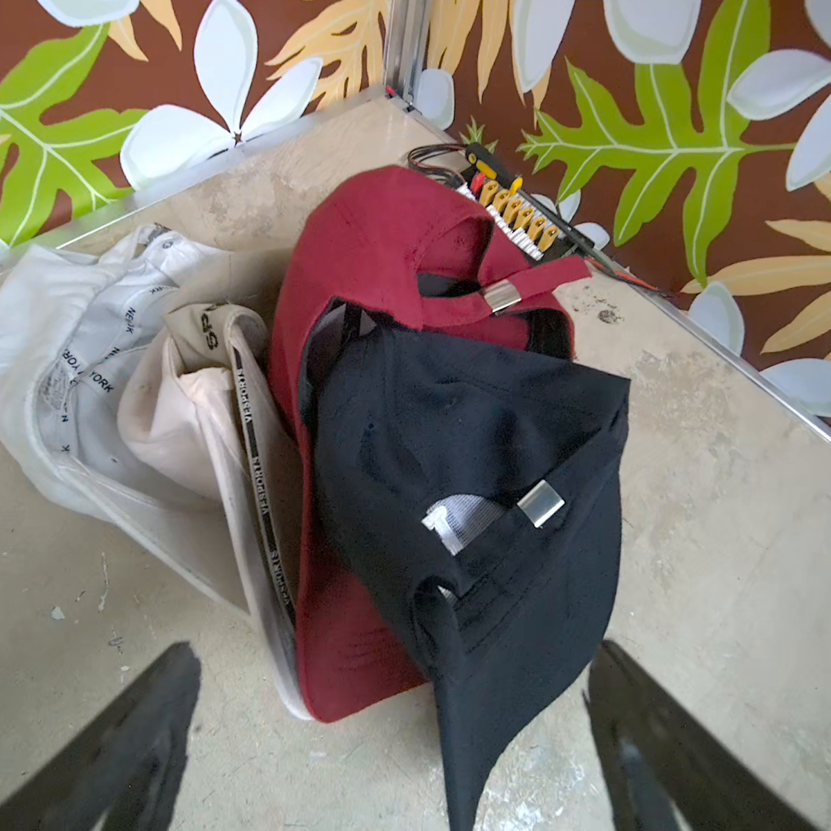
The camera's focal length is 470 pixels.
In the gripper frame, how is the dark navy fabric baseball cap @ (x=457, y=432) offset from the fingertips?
The gripper should go 1.4 in to the right, 1.8 in down and 6.9 in forward.
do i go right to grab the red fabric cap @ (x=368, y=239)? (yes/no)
No
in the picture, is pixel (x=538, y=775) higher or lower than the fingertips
Pixel (x=538, y=775) is lower in the picture.
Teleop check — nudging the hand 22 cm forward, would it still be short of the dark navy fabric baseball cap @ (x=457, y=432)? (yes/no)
No
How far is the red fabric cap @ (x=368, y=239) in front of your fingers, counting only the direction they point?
Roughly 5.8 in ahead of the tips.
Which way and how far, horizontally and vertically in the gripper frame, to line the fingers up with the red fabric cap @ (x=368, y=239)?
The sideways and vertical offset from the gripper's axis to the red fabric cap @ (x=368, y=239) is 0.5 in to the left and 2.3 in up.
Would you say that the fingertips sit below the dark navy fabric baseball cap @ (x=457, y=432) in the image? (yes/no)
Yes.
